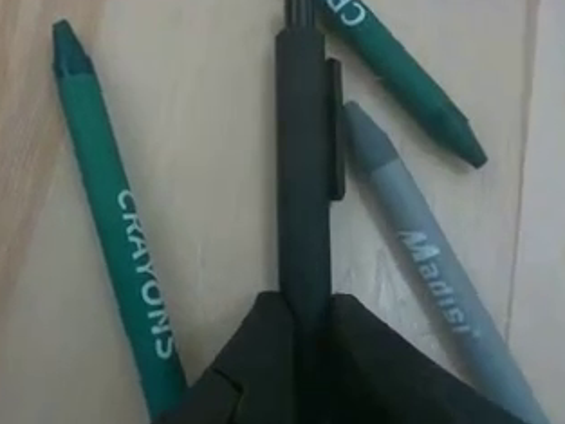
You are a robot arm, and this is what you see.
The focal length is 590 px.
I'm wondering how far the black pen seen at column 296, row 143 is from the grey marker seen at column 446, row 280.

4.0 centimeters.

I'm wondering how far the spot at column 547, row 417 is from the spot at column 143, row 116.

10.1 centimeters.

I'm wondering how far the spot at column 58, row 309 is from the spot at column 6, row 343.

1.1 centimeters.

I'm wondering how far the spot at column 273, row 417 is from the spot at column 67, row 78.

7.8 centimeters.

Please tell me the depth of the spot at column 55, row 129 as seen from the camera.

11.1 centimeters.

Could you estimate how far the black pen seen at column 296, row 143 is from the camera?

11.2 centimeters.

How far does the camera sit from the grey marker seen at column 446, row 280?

11.6 centimeters.

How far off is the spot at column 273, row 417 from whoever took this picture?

6.2 centimeters.

